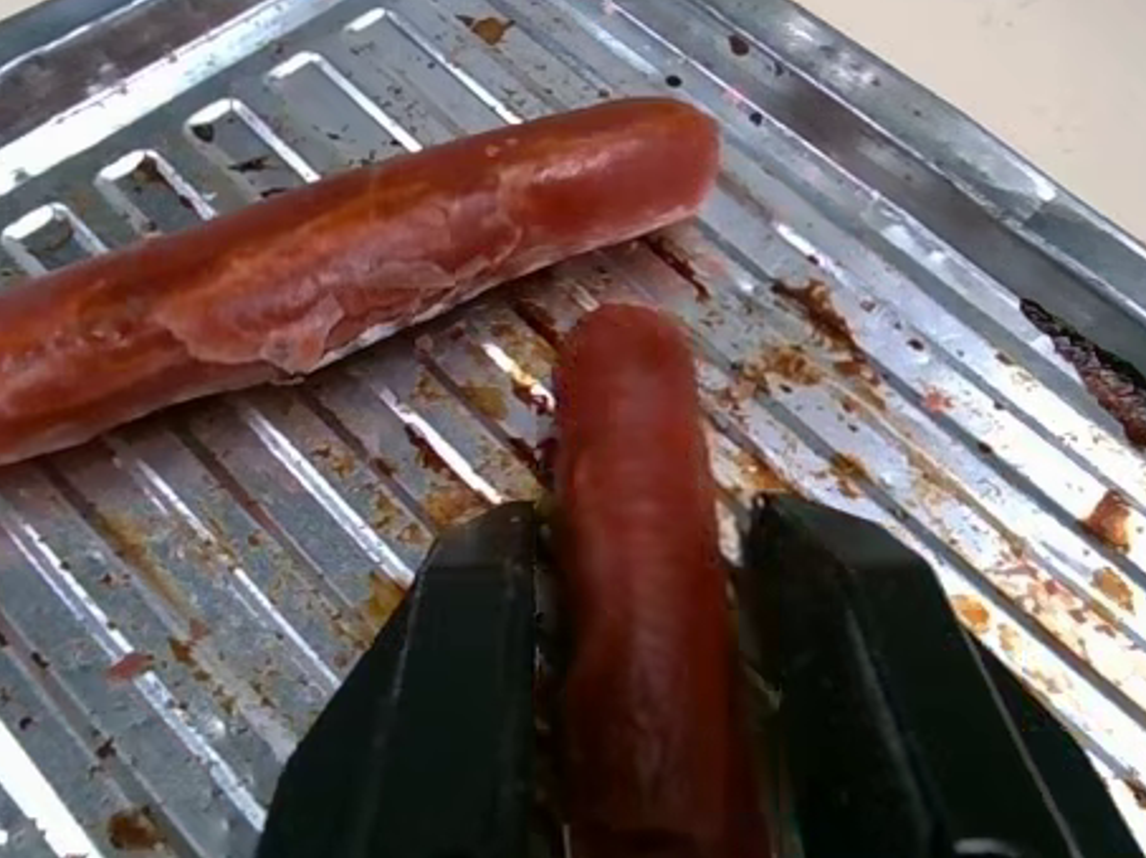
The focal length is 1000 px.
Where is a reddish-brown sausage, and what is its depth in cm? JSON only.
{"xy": [631, 474], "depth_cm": 9.4}
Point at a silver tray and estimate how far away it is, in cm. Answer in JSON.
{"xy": [1124, 654], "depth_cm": 11.1}
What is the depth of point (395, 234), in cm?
10.8
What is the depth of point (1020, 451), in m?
0.121
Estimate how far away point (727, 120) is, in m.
0.141
